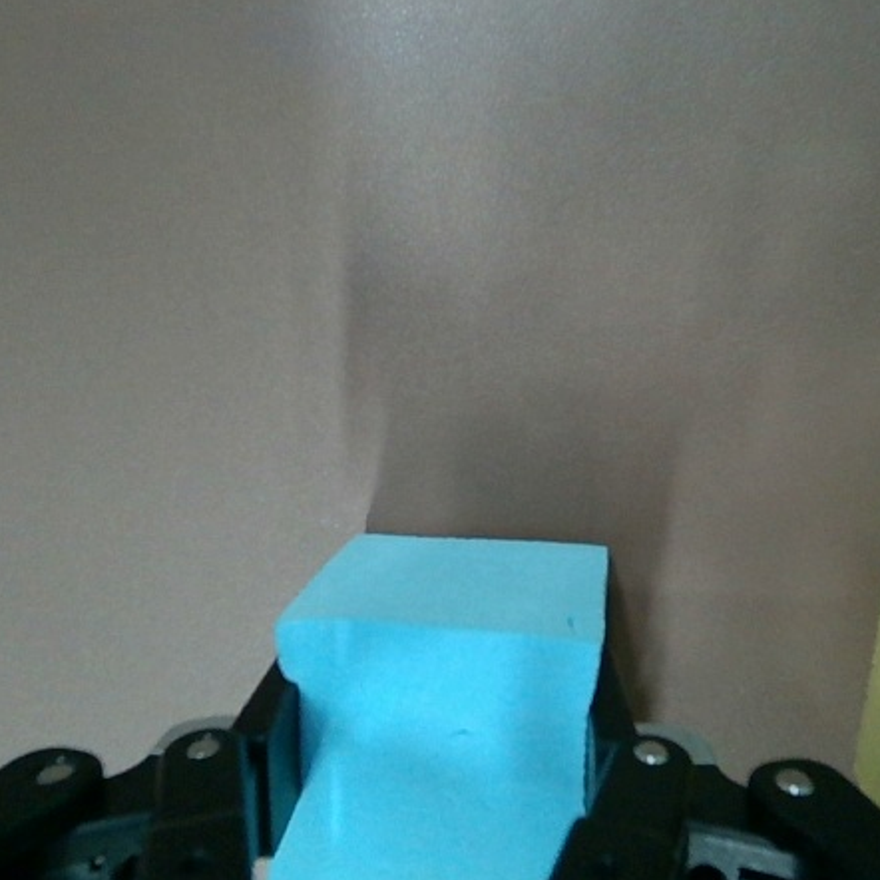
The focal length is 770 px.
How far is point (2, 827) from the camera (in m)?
0.095
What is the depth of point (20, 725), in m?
0.210
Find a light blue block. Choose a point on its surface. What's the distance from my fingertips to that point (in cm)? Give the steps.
Where the fingertips would meet: at (447, 706), depth: about 16.4 cm
Light blue block: at (442, 656), depth: about 13.3 cm
Forward = object depth - fingertip depth = 13.3 - 16.4 = -3.1 cm
Right of the fingertips: about 0.1 cm
Down from the fingertips: about -2.1 cm
Straight-line distance = sqrt(forward^2 + right^2 + down^2) = sqrt((-3.1)^2 + 0.1^2 + (-2.1)^2) = 3.7 cm
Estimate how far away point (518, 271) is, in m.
0.179
